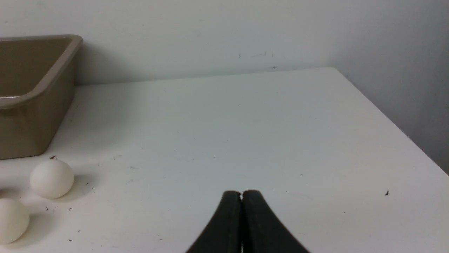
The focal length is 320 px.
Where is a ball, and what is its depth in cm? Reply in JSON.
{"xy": [52, 174], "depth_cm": 31.6}
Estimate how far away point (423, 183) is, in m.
0.34
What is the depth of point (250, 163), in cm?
37.7
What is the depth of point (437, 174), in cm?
35.8
